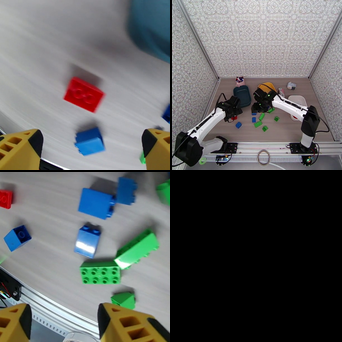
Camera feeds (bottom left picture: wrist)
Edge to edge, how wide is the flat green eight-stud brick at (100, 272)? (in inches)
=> 1.5 in
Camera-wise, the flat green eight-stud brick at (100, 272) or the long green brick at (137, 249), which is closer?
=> the long green brick
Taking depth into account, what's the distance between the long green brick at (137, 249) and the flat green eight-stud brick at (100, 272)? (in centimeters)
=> 6.9 cm
